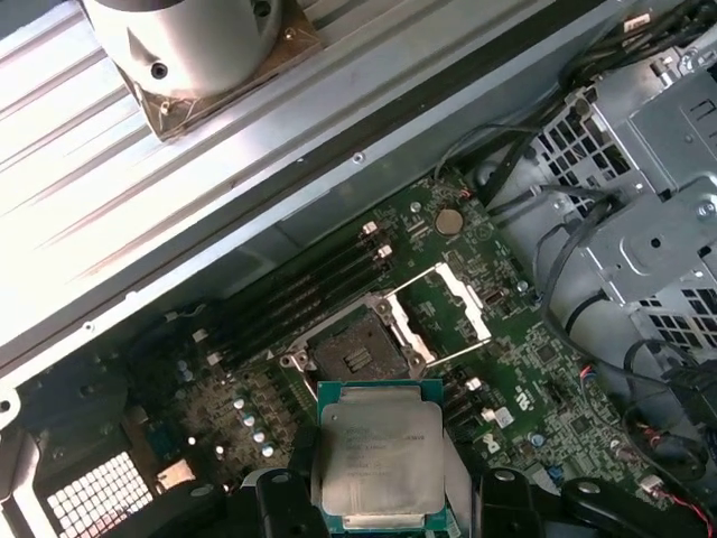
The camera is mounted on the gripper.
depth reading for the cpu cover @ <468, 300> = 331 mm
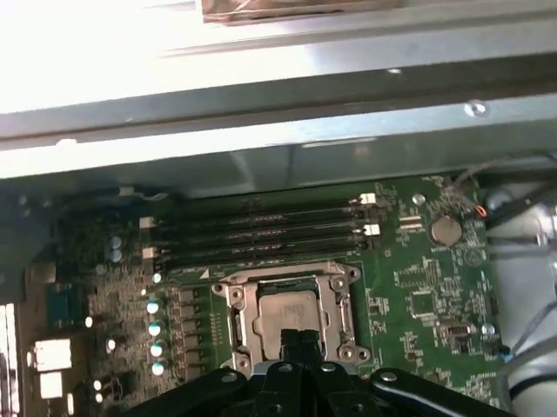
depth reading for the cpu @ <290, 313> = 230 mm
